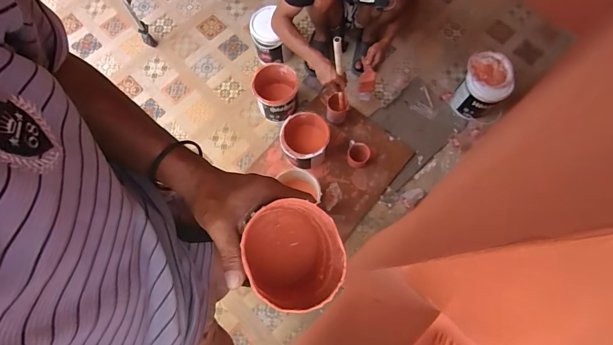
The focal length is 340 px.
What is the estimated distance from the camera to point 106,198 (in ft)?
0.834

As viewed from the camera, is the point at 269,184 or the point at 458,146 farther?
the point at 458,146

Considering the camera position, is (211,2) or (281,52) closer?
(281,52)

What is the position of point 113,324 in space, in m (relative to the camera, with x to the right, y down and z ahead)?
(-0.146, 0.115, 0.259)

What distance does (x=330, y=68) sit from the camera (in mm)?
1160

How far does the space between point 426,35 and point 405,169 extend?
677 mm

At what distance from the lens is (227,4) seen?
167.4cm

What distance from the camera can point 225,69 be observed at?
5.176ft

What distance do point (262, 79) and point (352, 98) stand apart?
1.287 feet

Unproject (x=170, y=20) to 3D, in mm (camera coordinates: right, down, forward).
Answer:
(-663, -742, 1665)

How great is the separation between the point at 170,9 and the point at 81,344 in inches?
70.03

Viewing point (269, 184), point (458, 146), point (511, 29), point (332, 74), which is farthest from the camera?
point (511, 29)

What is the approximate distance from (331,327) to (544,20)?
1708 millimetres

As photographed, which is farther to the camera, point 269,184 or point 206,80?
point 206,80

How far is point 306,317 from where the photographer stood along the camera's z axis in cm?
122.0

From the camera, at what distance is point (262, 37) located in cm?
142.2

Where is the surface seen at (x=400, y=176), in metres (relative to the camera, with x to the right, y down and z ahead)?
(0.394, 0.017, 1.440)

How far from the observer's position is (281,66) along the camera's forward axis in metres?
1.392

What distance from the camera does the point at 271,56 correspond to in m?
1.505

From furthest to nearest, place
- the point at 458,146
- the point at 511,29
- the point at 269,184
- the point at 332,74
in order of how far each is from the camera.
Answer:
the point at 511,29 → the point at 458,146 → the point at 332,74 → the point at 269,184

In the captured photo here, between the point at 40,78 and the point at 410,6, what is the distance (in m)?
1.741

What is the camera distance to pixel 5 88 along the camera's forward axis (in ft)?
0.620

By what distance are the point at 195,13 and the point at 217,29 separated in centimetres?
15.3
